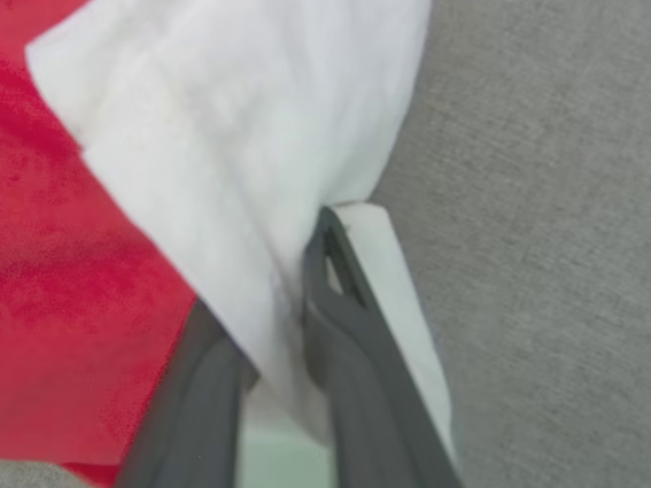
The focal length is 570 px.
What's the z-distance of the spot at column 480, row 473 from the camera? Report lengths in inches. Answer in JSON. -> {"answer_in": 7.0}
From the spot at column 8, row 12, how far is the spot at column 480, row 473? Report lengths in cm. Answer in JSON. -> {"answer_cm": 19.3}
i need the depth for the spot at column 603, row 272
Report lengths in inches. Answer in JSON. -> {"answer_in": 7.2}
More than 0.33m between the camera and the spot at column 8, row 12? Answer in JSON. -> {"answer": false}
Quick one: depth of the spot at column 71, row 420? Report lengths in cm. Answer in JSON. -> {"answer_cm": 14.8}
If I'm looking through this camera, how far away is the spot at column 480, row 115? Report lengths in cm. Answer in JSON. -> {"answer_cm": 17.8}
